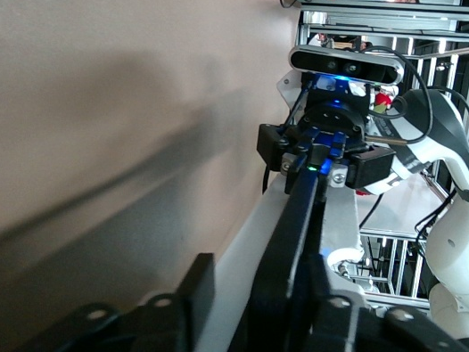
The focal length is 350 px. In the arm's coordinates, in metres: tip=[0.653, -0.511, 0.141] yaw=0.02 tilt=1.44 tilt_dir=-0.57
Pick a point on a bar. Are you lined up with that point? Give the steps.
Bar: at (293, 227)
Spot straight below the gripper: (1, 238)
Offset right in the image: about 0.021 m
Offset up in the image: about 0.010 m
Image right, in the arm's axes = (cos(yaw), sin(yaw)) = (cos(0.02), sin(0.02)) = (1.000, 0.020)
Image up, in the arm's axes = (-sin(yaw), cos(yaw)) = (-0.020, 1.000)
Move = offset right * image right + offset up * image up = 0.021 * (1.000, 0.020) + 0.010 * (-0.020, 1.000) = (0.021, 0.010) m
Goal = tip + move = (0.653, -0.511) + (0.021, 0.010) = (0.674, -0.501) m
Length of the move = sqrt(0.021^2 + 0.010^2) = 0.023 m
Lined up (within 0.02 m)? 0.023 >= 0.02, so no
